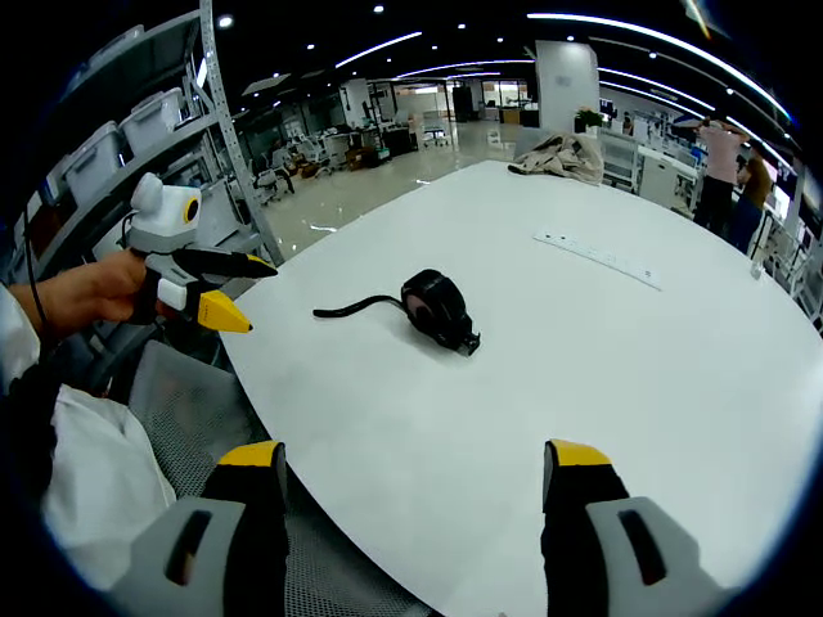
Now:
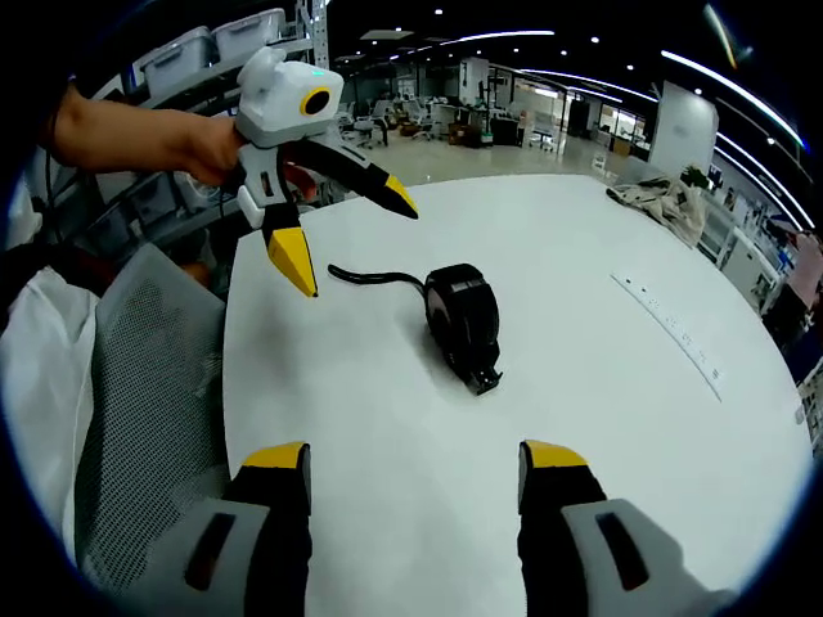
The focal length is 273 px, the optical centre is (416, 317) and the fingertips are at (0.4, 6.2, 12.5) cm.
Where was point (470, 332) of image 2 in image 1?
[448, 312]
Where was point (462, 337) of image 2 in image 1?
[444, 318]
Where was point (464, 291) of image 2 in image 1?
[433, 287]
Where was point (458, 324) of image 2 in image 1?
[438, 310]
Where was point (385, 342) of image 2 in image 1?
[384, 348]
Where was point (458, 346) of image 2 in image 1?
[443, 326]
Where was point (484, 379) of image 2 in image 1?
[469, 343]
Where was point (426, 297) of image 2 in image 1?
[404, 304]
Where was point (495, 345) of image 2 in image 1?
[466, 316]
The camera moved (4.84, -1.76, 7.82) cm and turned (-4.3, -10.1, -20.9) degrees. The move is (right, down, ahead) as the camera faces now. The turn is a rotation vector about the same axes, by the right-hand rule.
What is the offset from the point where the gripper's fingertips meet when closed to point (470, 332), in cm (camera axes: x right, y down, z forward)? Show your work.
Match in image 1: (448, 312)
Lens distortion: small
Corrected for the turn = (448, 312) rotated by (4.3, 10.1, 20.9) degrees = (501, 312)
Shift in x = 501 - 470 = 31 px
Pixels from centre = 501 - 416 = 85 px
Depth = (focal length * move right - pixels from centre * move ahead) / shift = (273 * 4.84 - 85 * 7.82) / 31 = (1321.32 - 664.7) / 31 = 656.62 / 31 = 21.2 cm
Right of the camera = (x - centre x) * depth / focal length = (470 - 416) * 21.2 / 273 = 4.2 cm
Down from the camera = (y - centre y) * depth / focal length = (332 - 317) * 21.2 / 273 = 1.2 cm
Offset = (right, down, depth) - fingertips = (4.2, 1.2, 21.2) - (0.4, 6.2, 12.5) = (3.8, -5.0, 8.7) cm
Would the fingertips close on that exact spot? no
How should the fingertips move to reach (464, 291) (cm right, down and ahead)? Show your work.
Match in image 1: (433, 287)
Lens distortion: small
Corrected for the turn = (433, 287) rotated by (4.3, 10.1, 20.9) degrees = (496, 283)
Shift in x = 496 - 464 = 32 px
Pixels from centre = 496 - 416 = 80 px
Depth = (focal length * move right - pixels from centre * move ahead) / shift = (273 * 4.84 - 80 * 7.82) / 32 = (1321.32 - 625.6) / 32 = 695.72 / 32 = 21.7 cm
Right of the camera: about 3.9 cm
Down from the camera: about -2.2 cm
Offset = (right, down, depth) - fingertips = (3.9, -2.2, 21.7) - (0.4, 6.2, 12.5) = (3.5, -8.4, 9.2) cm
Would the fingertips close on that exact spot? no
